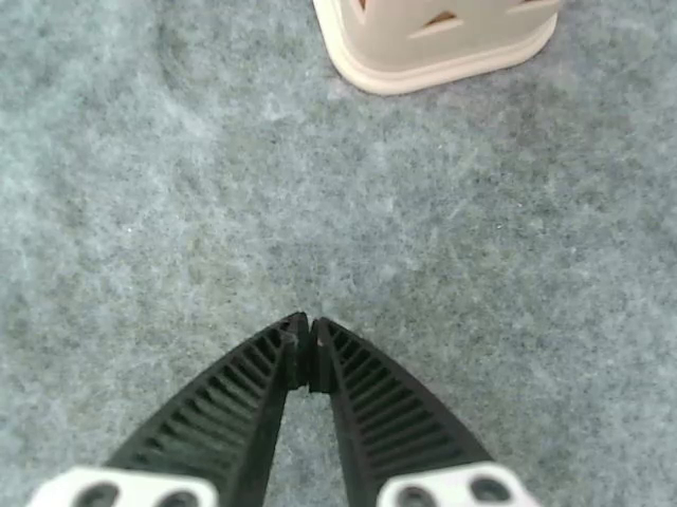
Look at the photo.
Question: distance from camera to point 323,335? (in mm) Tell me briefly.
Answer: Roughly 118 millimeters from the viewpoint.

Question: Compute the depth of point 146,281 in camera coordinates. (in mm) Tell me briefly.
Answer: Approximately 134 millimeters.

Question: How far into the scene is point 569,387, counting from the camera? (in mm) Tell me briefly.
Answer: Looks like 138 millimeters.

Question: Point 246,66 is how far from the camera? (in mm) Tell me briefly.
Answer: Close to 142 millimeters.

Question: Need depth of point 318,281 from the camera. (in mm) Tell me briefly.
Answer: 137 millimeters from the camera.

